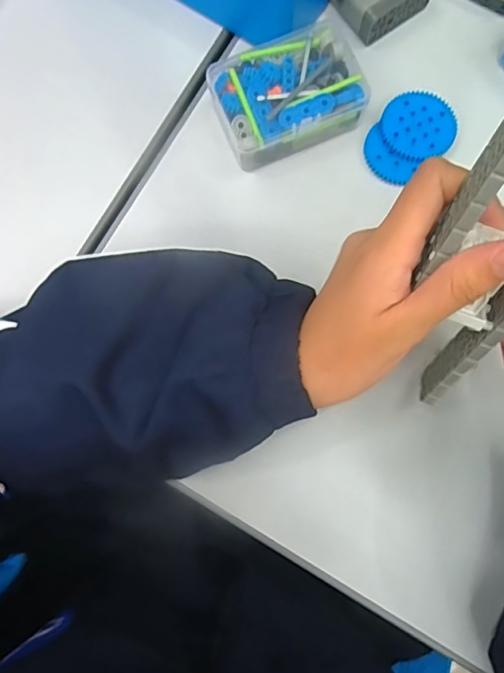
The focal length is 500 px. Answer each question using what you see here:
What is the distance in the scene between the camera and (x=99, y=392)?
0.839 feet

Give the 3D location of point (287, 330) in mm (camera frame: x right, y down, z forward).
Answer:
(18, -3, 248)

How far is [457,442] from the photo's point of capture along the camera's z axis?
1.039ft

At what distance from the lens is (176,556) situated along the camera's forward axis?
15.07 inches

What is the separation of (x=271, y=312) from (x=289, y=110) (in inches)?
5.77

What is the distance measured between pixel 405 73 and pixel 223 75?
13.5 cm

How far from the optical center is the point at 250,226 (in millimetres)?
363

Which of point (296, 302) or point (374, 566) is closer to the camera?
point (296, 302)

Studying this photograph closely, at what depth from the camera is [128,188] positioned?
34.7 cm

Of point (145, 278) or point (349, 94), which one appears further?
point (349, 94)

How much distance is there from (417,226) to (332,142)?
165 millimetres

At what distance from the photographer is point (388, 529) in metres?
0.312

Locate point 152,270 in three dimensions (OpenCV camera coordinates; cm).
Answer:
(-5.7, -3.8, 28.6)

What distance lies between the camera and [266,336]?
9.82 inches

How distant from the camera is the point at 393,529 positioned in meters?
0.312

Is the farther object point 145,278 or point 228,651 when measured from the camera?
point 228,651

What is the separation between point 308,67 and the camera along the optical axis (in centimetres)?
32.4

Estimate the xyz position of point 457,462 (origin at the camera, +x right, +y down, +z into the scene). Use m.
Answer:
(0.131, 0.080, 0.316)

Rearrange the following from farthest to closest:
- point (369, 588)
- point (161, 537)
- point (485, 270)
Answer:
1. point (161, 537)
2. point (369, 588)
3. point (485, 270)

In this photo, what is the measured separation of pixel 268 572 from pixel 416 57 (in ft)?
1.364

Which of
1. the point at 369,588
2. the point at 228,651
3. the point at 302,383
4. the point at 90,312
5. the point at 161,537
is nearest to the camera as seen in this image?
the point at 302,383

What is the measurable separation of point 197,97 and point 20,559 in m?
0.320

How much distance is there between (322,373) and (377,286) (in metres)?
0.048
